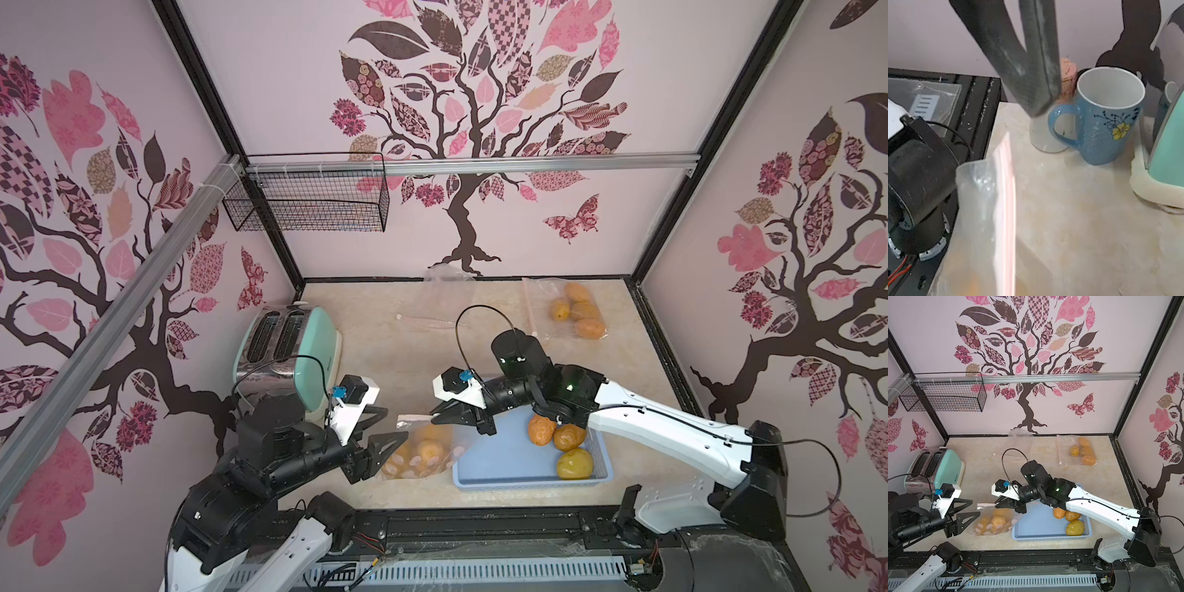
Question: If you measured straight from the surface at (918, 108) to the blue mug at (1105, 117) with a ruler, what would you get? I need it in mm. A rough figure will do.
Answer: 302

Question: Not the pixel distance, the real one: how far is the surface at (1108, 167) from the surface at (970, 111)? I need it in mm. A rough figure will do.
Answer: 229

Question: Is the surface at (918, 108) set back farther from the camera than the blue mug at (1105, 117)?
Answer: yes

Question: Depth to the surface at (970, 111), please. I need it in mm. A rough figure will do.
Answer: 601

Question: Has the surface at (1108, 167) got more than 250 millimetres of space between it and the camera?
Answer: yes

